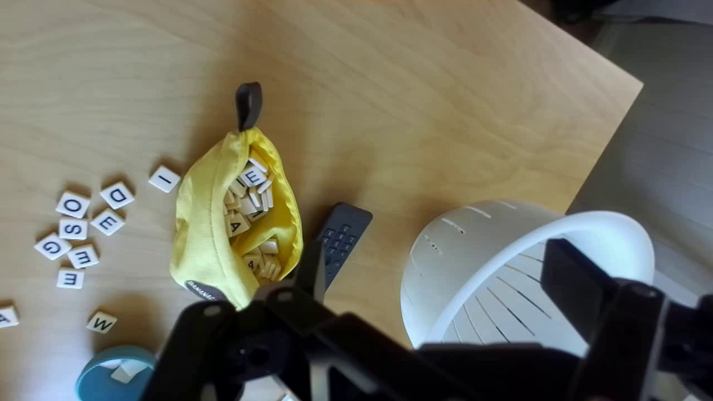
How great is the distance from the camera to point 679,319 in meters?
0.112

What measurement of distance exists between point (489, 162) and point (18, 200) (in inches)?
17.58

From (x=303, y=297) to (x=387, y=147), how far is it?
31.8 centimetres

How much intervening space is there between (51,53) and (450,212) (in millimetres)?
372

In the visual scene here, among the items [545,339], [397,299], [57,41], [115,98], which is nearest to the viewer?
[57,41]

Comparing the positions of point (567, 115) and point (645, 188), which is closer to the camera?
point (567, 115)

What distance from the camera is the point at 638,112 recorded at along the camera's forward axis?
1.213m

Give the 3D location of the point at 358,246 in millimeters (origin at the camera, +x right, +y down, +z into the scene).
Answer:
(-1, 49, 460)

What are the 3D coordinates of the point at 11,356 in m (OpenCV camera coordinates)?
(-0.317, 0.140, 0.372)

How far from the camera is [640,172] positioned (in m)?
1.214

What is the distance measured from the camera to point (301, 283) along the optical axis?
0.125m

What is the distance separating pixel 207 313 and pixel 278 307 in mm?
18

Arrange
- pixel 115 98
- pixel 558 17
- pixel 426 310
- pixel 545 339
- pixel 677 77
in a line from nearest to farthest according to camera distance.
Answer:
pixel 115 98, pixel 426 310, pixel 545 339, pixel 677 77, pixel 558 17

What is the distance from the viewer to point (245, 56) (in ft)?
1.094

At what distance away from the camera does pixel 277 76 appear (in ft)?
1.146

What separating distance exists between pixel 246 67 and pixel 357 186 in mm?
158

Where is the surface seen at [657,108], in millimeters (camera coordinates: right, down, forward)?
(849, -268, 1164)

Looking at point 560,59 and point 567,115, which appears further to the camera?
point 567,115

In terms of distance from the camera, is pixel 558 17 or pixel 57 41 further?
pixel 558 17

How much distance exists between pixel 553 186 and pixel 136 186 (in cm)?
47.8

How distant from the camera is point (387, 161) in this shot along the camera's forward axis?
425 millimetres

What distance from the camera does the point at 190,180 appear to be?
1.104 feet

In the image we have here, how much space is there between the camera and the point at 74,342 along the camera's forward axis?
388 mm
